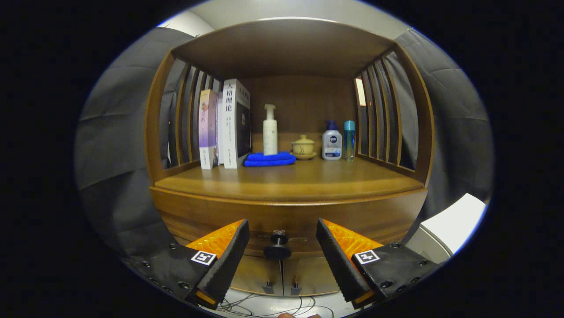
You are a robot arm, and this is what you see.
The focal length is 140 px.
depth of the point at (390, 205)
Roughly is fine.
17 centimeters
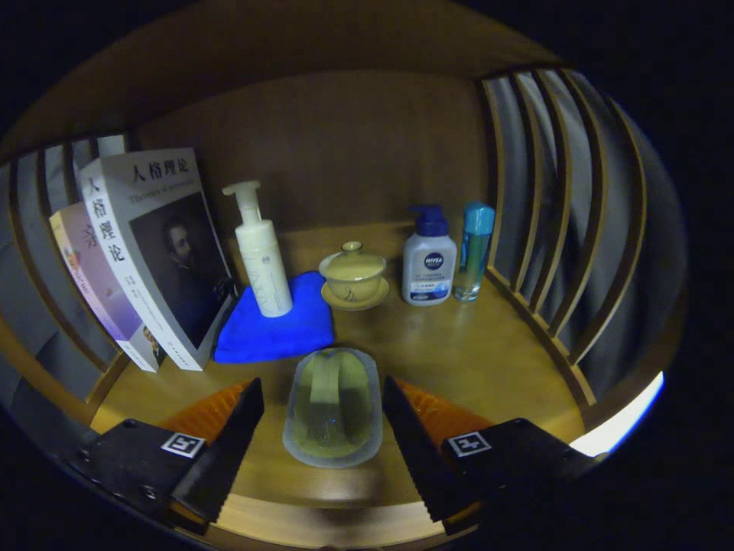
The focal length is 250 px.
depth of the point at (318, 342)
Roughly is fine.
24 centimeters
